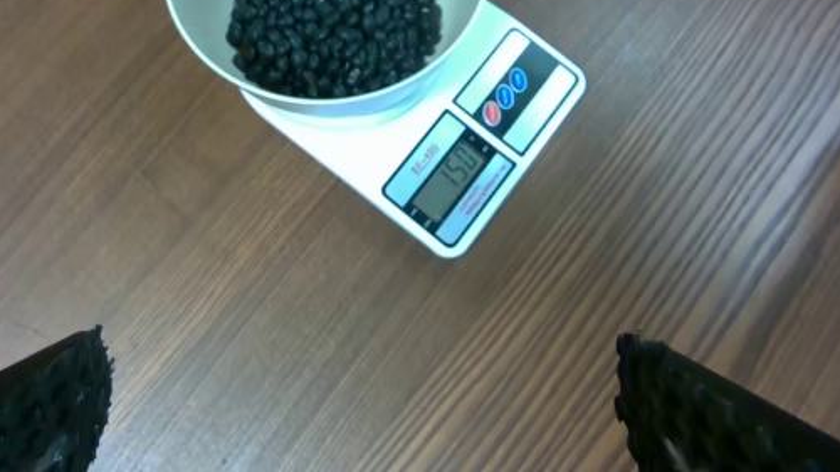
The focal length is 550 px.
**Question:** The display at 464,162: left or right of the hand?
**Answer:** right

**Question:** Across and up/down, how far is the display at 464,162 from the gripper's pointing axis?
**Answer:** right: 5.5 centimetres, then down: 7.0 centimetres

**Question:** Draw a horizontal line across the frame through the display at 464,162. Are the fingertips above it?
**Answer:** no

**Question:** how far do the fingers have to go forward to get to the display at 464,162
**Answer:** about 23.2 centimetres

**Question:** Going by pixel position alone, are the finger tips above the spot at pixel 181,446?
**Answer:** yes

